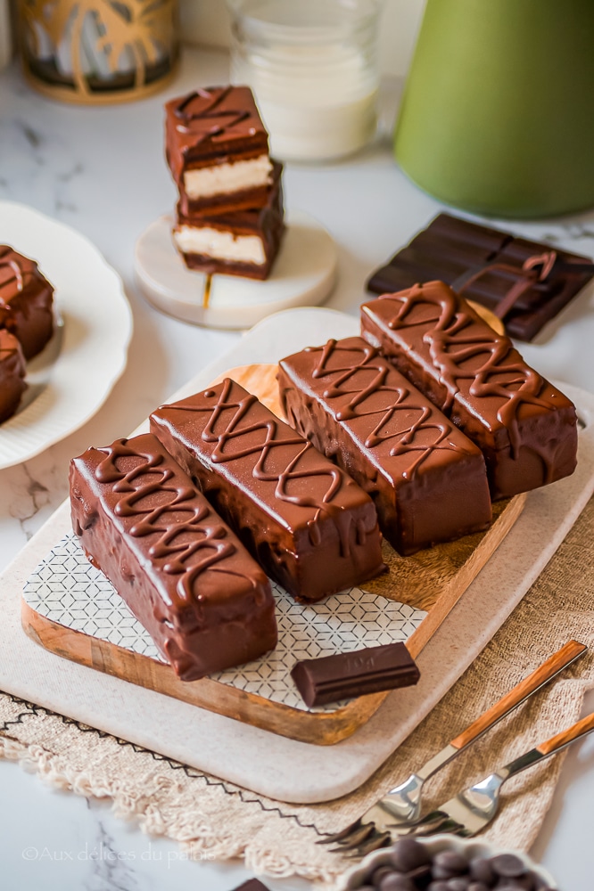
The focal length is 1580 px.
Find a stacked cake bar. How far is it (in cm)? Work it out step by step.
Pixel: (224, 183)
Edges: (208, 88), (240, 273)
Size in pixels = sqrt((240 - 208)^2 + (273 - 88)^2) = 188 px
True size ≈ 8.9 cm
Distance from the camera = focal length * true size / size in pixels = 1580 * 8.9 / 188 = 74.8 cm
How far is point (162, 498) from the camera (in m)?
0.566
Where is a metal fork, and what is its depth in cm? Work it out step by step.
Pixel: (411, 790)
Edges: (334, 849), (582, 643)
Size in pixels = sqrt((582 - 334)^2 + (849 - 643)^2) = 322 px
True size ≈ 10.8 cm
Distance from the camera = focal length * true size / size in pixels = 1580 * 10.8 / 322 = 53.0 cm
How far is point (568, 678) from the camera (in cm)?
57.4
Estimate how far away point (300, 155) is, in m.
0.860
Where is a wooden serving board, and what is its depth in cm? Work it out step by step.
Pixel: (303, 627)
Edges: (36, 641), (460, 595)
Size in pixels = sqrt((460 - 36)^2 + (641 - 595)^2) = 426 px
True size ≈ 15.4 cm
Distance from the camera = focal length * true size / size in pixels = 1580 * 15.4 / 426 = 57.1 cm
